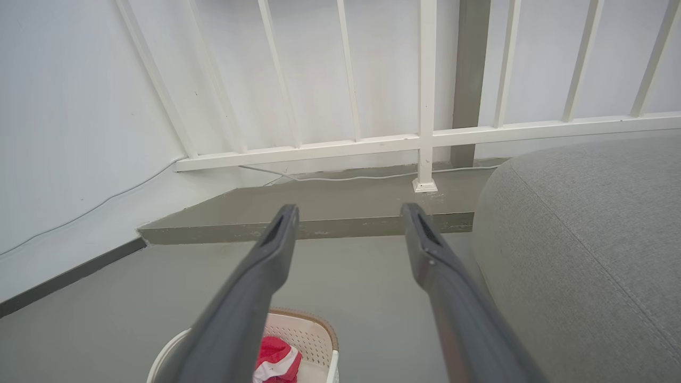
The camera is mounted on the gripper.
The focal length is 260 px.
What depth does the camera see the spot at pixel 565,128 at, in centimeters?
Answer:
69.9 centimeters.
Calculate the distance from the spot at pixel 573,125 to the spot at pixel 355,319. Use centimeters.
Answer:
77.1 centimeters.
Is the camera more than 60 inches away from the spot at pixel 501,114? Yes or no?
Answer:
No.
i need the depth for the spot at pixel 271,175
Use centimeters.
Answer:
109.0 centimeters.
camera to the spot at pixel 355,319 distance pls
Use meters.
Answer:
0.582 meters.
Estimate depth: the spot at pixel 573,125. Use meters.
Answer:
0.691 meters.
